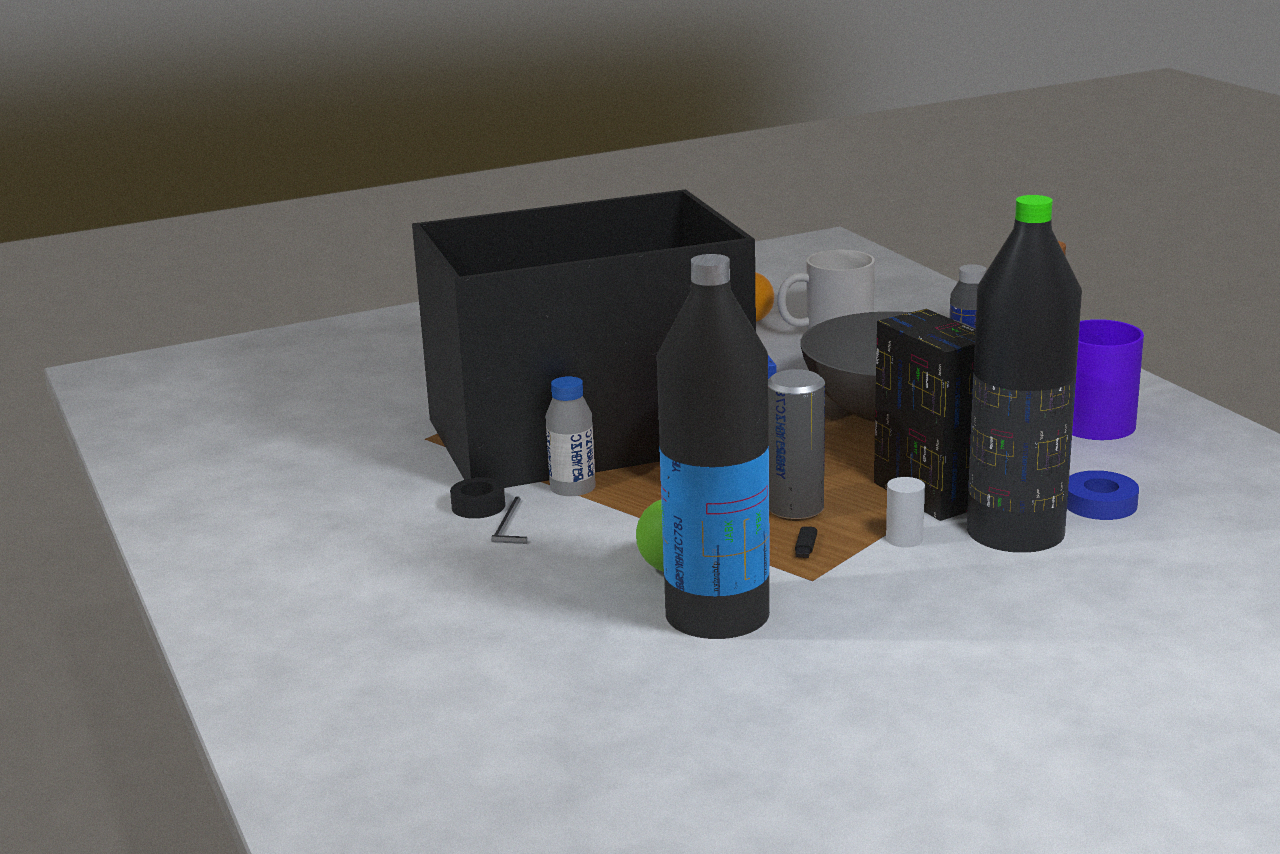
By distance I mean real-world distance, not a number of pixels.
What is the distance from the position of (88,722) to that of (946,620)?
2.026 m

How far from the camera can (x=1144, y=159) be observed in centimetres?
619.4

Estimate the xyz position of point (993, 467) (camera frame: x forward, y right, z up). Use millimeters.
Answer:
(1509, 310, -36)

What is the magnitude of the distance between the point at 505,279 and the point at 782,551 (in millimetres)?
363

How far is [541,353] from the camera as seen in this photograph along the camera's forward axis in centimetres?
165.2

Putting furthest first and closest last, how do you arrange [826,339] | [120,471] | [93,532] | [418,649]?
[93,532], [826,339], [120,471], [418,649]

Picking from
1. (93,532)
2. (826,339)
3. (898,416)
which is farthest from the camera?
(93,532)

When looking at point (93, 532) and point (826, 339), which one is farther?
point (93, 532)

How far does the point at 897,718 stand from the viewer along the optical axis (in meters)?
1.293

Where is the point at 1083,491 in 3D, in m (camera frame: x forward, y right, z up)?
(1.596, 0.412, -0.060)

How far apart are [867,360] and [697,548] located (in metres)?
0.586

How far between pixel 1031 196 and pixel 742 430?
340 mm

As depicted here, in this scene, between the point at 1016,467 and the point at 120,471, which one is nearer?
the point at 1016,467

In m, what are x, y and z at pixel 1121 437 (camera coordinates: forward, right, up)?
(1.749, 0.490, -0.011)

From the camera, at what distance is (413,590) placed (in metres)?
1.505

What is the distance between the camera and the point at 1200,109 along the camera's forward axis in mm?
6862

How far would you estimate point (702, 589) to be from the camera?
139.4cm

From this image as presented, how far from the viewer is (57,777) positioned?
9.359ft

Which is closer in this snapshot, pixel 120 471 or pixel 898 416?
pixel 898 416

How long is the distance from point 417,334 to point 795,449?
694mm

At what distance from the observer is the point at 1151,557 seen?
4.962ft

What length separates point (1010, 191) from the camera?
19.272 ft

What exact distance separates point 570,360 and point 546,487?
129mm
